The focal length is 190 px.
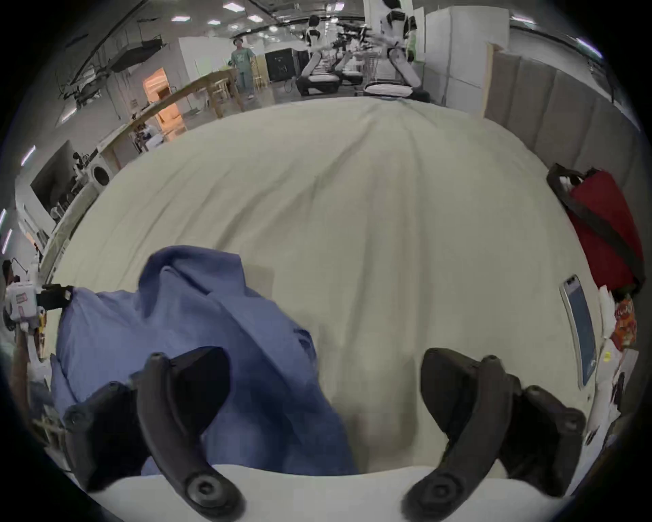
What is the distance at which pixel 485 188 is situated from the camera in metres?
0.19

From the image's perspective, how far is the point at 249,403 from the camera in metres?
0.12

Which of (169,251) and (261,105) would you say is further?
(261,105)

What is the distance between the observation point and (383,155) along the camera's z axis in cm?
23.8

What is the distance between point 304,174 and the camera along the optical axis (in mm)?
223

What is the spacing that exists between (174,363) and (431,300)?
183mm

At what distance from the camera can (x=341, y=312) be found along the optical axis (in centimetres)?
12.7

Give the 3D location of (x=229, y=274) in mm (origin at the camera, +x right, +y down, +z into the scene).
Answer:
(-91, 13, 167)

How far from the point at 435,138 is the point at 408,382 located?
1.280ft

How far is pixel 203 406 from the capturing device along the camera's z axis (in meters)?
0.09

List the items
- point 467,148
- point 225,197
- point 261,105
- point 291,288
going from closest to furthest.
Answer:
point 291,288 → point 225,197 → point 467,148 → point 261,105

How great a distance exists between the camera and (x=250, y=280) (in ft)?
0.48

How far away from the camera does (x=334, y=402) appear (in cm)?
9.5

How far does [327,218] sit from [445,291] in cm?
11.9

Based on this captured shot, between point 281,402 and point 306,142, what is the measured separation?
0.35 metres

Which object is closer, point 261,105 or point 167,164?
point 167,164

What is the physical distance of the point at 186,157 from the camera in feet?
1.17

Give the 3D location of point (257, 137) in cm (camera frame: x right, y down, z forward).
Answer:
(-14.3, -26.0, 33.5)

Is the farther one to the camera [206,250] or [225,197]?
[225,197]

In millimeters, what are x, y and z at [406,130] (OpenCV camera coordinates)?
(159, -256, 300)

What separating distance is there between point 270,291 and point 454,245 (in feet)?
0.53

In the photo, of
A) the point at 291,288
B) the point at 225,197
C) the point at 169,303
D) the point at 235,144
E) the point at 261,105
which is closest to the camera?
the point at 291,288

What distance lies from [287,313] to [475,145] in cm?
45.9
